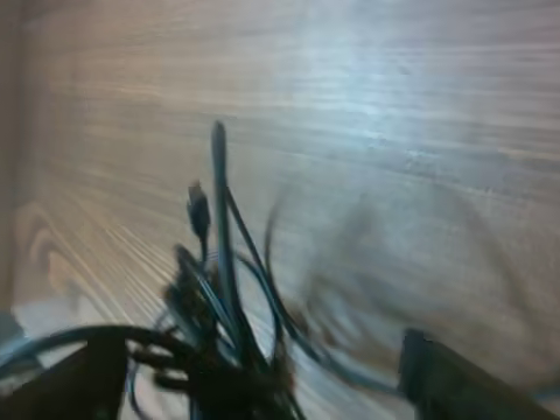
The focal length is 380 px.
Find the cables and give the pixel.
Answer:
(223,233)

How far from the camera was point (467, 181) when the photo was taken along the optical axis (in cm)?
15.1

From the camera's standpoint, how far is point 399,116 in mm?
170

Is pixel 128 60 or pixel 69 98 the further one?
pixel 69 98

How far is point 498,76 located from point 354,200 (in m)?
0.08

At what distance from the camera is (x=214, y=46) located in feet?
0.85

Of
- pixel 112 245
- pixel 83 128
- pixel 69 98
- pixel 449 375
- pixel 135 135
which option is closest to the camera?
pixel 449 375

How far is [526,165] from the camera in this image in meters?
0.14

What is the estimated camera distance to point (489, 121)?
0.15m

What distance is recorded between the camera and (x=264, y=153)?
0.23 meters

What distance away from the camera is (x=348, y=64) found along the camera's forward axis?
0.19 m

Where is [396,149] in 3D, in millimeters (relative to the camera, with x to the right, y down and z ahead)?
(52, -27, 171)

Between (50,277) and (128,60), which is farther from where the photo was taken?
(50,277)

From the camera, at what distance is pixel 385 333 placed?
0.579ft

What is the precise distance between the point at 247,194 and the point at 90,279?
0.925 feet

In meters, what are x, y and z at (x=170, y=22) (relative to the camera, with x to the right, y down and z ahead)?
(-0.086, -0.149, 0.296)

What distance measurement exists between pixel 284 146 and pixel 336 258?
0.07 meters

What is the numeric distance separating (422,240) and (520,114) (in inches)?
2.37
